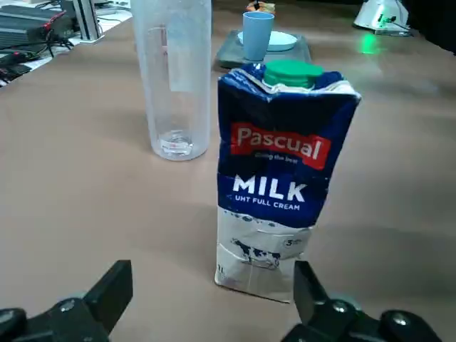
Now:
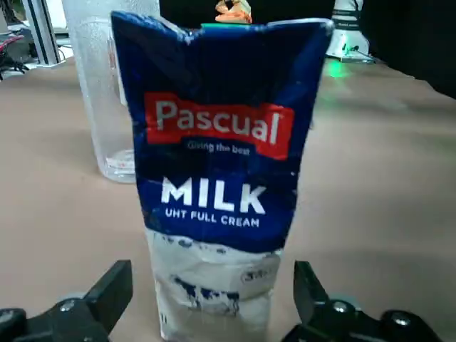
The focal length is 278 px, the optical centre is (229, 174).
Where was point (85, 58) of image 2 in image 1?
[149, 56]
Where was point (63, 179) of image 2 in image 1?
[123, 156]
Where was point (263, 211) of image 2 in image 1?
[303, 200]
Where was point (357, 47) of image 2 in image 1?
[394, 18]
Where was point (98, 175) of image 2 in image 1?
[150, 152]
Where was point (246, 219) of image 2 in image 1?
[290, 205]
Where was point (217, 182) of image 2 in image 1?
[273, 179]
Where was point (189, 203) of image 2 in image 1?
[252, 192]
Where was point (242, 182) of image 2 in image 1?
[290, 180]
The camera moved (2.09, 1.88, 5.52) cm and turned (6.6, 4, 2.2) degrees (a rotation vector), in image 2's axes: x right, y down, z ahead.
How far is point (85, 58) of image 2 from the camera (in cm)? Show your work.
Match in image 1: (149, 56)
Lens distortion: small
Without the rotation = (149, 56) rotated by (-6.6, -4, -2.2) degrees = (127, 93)
Parallax in x = 127 - 85 = 42 px
Pixels from centre = 127 - 229 = -102 px
Depth = (focal length × move right - pixels from centre × move ahead) / parallax = (278 × 2.09 - (-102) × 5.52) / 42 = (581.02 - (-563.04)) / 42 = 1144.06 / 42 = 27.2 cm
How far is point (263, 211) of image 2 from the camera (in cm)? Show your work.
Match in image 1: (303, 200)
Lens distortion: small
Without the rotation = (303, 200) rotated by (-6.6, -4, -2.2) degrees = (285, 230)
Parallax in x = 285 - 263 = 22 px
Pixels from centre = 285 - 229 = 56 px
Depth = (focal length × move right - pixels from centre × move ahead) / parallax = (278 × 2.09 - 56 × 5.52) / 22 = (581.02 - 309.12) / 22 = 271.9 / 22 = 12.4 cm
